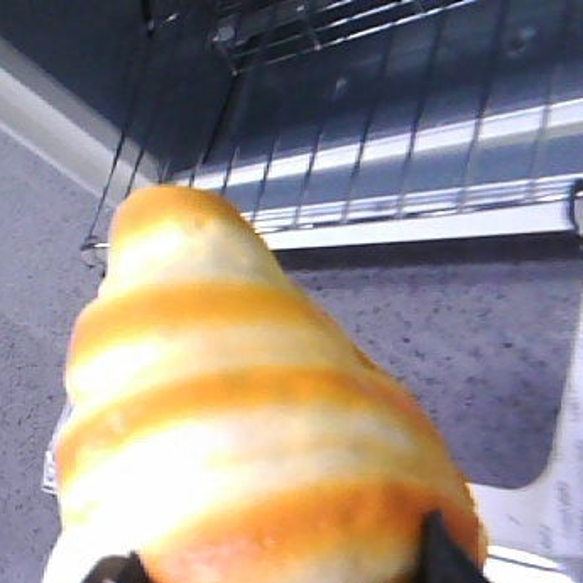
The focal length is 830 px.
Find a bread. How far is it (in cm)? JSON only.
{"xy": [240, 448], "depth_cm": 10.7}
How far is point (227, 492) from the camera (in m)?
0.104
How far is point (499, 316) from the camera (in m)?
0.319
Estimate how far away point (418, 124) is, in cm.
34.6
